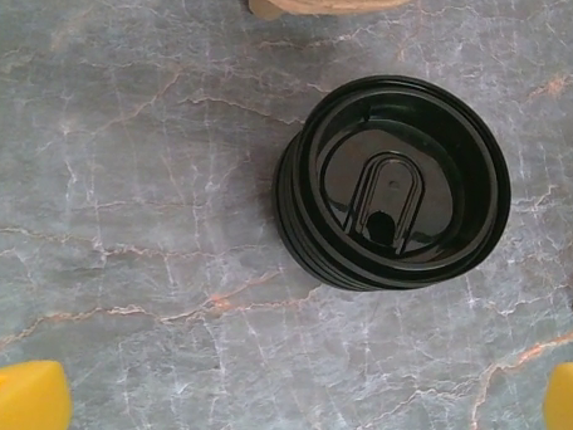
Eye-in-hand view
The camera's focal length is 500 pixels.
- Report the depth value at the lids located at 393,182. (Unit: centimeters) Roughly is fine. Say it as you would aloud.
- Twenty-two centimetres
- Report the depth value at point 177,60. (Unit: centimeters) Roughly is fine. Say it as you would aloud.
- Twenty-four centimetres
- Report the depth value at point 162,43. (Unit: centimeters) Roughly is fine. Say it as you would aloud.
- Twenty-four centimetres
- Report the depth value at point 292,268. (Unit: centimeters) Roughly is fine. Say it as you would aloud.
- Twenty-five centimetres
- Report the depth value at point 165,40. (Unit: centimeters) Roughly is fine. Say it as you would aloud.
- Twenty-four centimetres
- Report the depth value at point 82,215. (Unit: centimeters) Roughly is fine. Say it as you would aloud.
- Twenty-two centimetres
